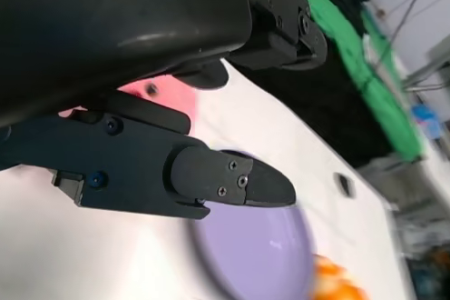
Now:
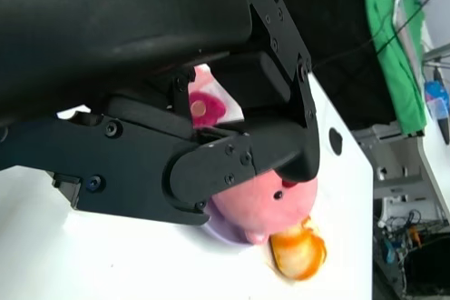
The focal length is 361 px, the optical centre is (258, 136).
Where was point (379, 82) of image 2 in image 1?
[369, 118]
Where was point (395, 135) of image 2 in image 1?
[396, 164]
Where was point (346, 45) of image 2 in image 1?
[329, 91]
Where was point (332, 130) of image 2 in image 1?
[337, 175]
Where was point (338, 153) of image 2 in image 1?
[351, 196]
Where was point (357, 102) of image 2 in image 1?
[352, 141]
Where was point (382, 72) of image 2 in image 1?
[369, 108]
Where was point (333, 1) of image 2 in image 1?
hidden
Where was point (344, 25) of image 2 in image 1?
[324, 74]
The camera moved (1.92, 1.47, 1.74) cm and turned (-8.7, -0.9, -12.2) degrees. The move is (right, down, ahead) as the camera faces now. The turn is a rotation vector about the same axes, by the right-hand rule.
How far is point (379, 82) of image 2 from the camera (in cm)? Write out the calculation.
Same point in image 1: (369, 118)
Lens distortion: small
With the camera's turn undone = (369, 118) rotated by (8.7, 0.9, 12.2) degrees = (384, 88)
Parallax in y = 88 − 82 = 6 px, too small to triangulate
Depth ≈ 103.1 cm
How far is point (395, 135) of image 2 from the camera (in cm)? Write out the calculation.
Same point in image 1: (396, 164)
Lens distortion: small
With the camera's turn undone = (396, 164) rotated by (8.7, 0.9, 12.2) degrees = (398, 139)
Parallax in y = 139 − 135 = 4 px, too small to triangulate
Depth ≈ 116.5 cm
